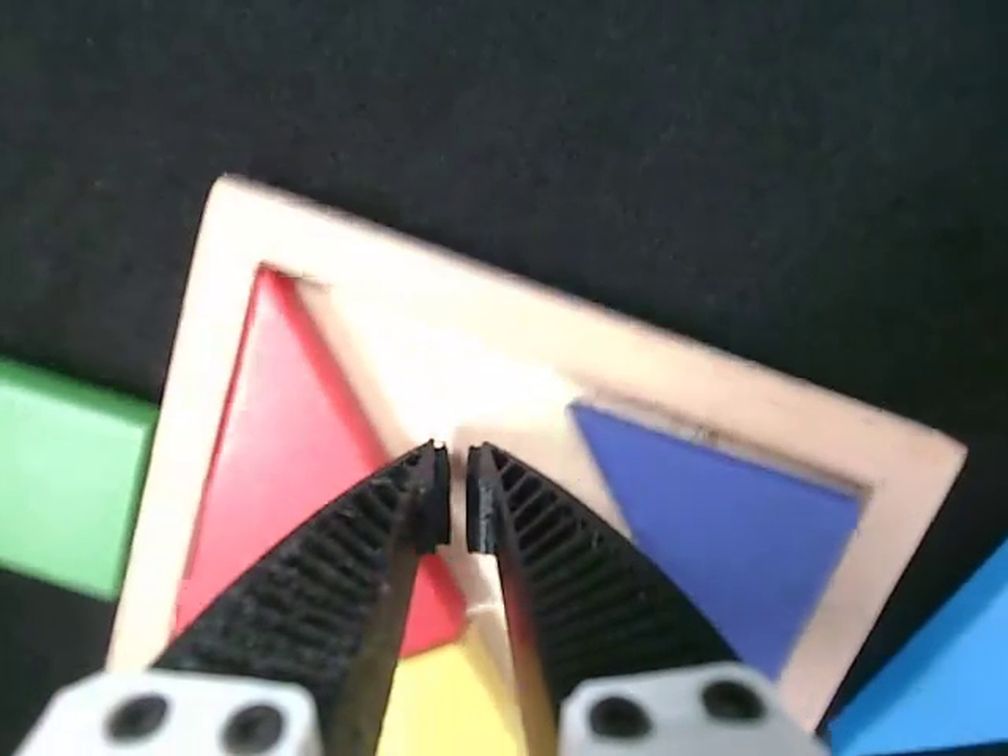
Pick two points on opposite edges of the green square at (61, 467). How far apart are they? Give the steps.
Real span: about 3.9 cm
Edge pixels: (37, 577), (80, 383)
Span in pixels = sqrt((80 - 37)^2 + (577 - 383)^2) = 199 px
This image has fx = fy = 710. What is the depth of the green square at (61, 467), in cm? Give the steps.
Depth = focal length * real span / span in pixels = 710 * 3.9 / 199 = 13.9 cm
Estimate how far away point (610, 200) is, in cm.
11.3
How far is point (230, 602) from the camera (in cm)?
9.2
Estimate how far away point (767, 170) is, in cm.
11.0
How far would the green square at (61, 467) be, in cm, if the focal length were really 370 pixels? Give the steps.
Depth = focal length * real span / span in pixels = 370 * 3.9 / 199 = 7.3 cm
